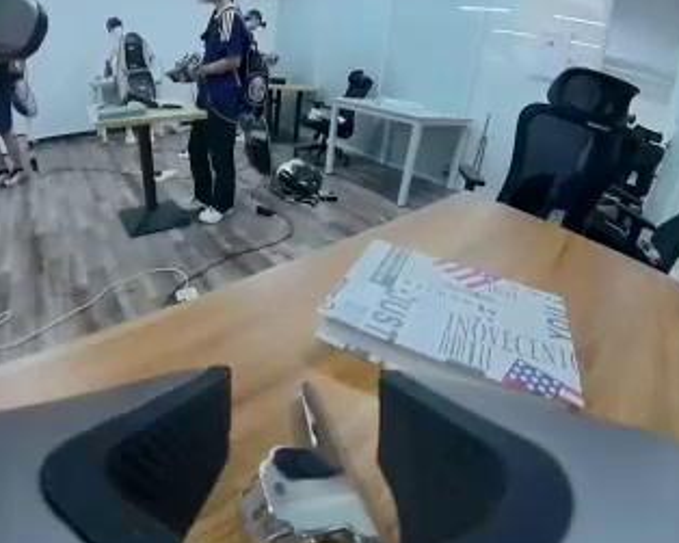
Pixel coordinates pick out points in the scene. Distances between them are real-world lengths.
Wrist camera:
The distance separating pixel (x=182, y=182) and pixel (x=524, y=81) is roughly 3.06 m.
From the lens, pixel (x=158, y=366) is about 0.27 m away.
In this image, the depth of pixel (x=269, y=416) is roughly 0.26 m.
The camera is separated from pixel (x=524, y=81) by 2.34 m.
